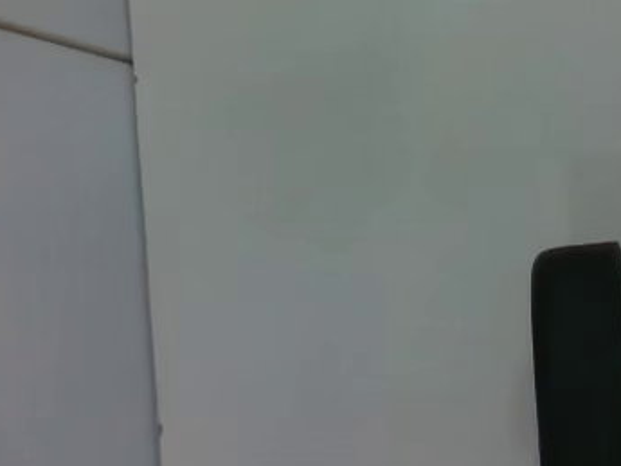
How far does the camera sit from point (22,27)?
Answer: ~37.1 cm
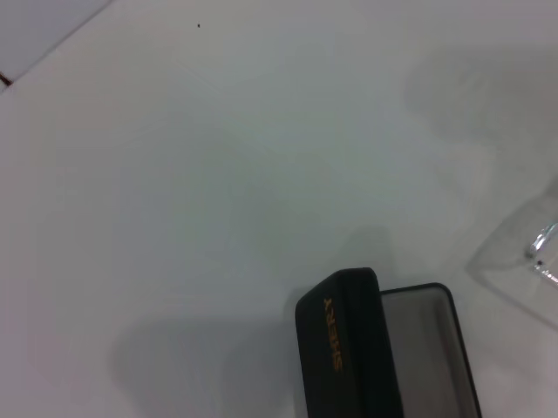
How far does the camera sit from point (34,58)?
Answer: ~37.8 cm
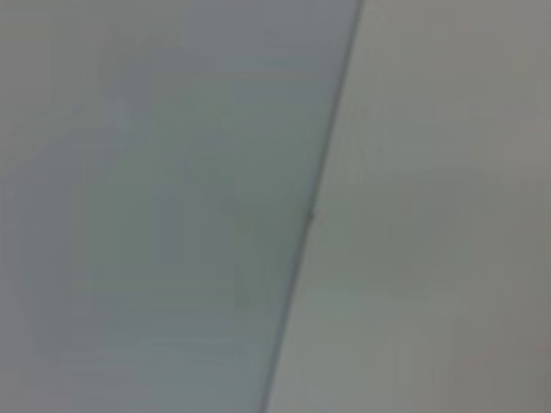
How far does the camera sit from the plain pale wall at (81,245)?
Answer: ~27.5 cm
